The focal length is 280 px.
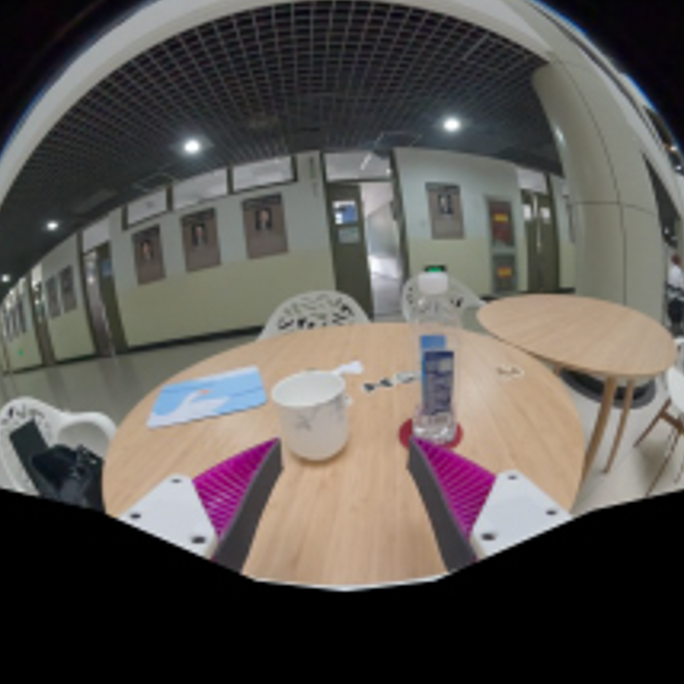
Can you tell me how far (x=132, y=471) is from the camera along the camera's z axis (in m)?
0.306

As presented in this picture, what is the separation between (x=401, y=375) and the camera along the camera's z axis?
56.0 centimetres

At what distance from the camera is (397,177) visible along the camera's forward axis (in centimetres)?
371.6

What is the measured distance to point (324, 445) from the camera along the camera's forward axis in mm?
326

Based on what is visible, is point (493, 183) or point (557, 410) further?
point (493, 183)

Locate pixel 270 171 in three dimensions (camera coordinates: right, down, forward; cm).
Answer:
(-106.2, -249.5, 344.1)

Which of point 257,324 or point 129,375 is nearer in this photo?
point 129,375

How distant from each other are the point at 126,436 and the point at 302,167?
412.5cm

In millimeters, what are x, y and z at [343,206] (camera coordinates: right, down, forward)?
(19, -2019, 3823)

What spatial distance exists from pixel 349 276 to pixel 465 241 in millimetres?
2065

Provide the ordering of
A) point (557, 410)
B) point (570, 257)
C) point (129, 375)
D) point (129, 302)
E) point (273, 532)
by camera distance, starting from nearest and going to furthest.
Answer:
point (273, 532), point (557, 410), point (129, 375), point (129, 302), point (570, 257)

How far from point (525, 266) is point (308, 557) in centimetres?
580.7

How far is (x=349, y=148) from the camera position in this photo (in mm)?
3388

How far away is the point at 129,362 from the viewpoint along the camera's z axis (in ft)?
11.496

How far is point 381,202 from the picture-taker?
12.804ft

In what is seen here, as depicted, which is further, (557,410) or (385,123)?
(385,123)

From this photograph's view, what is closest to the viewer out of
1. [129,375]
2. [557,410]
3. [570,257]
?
[557,410]

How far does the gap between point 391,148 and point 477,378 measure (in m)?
4.308

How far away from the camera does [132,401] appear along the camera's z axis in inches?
89.55

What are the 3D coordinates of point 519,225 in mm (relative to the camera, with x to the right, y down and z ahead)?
(3348, -2195, 4151)

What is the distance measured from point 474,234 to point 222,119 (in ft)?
13.598

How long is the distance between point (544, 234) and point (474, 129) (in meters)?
3.046

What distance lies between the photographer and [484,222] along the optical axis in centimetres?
407.5
